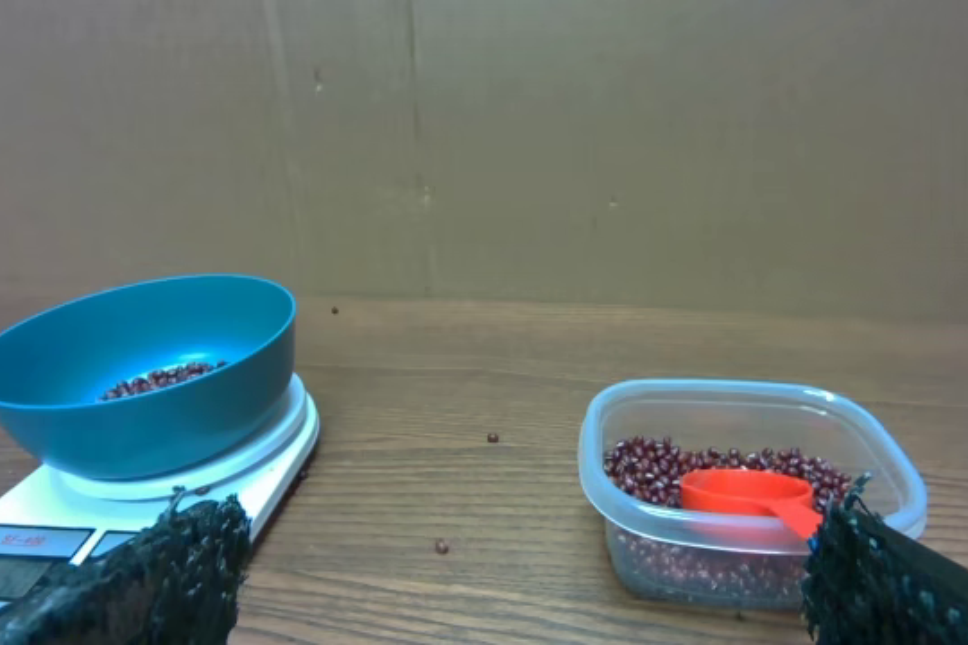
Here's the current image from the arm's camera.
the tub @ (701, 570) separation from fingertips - 8.3in
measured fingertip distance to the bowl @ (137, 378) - 16.3in
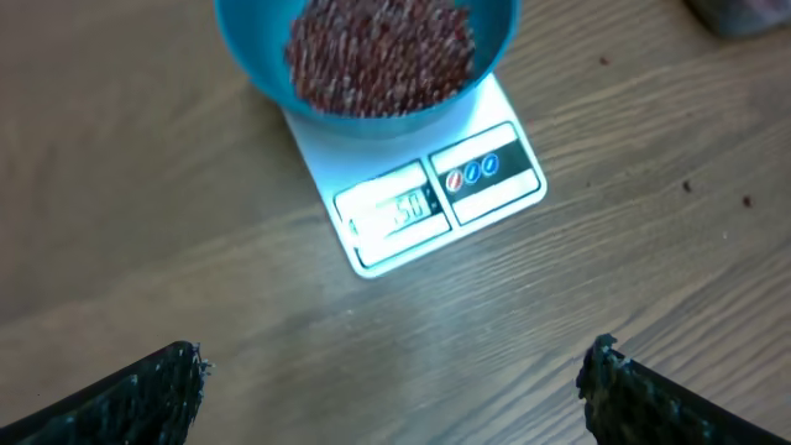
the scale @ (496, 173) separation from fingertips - 8.6in
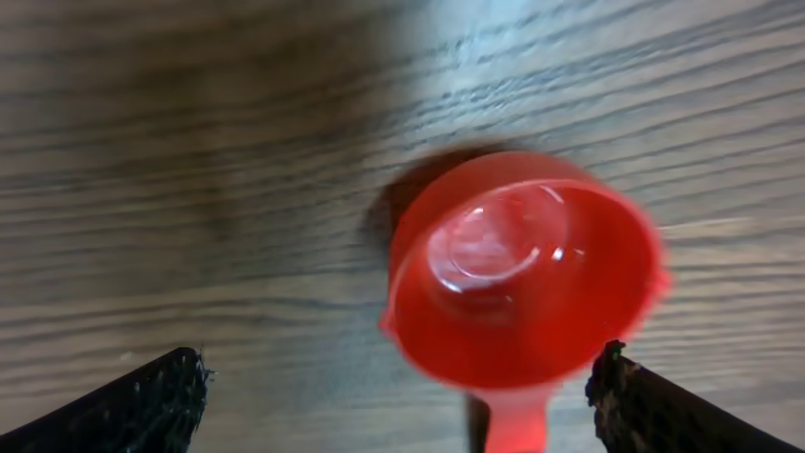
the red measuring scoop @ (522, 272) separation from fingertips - 2.0in
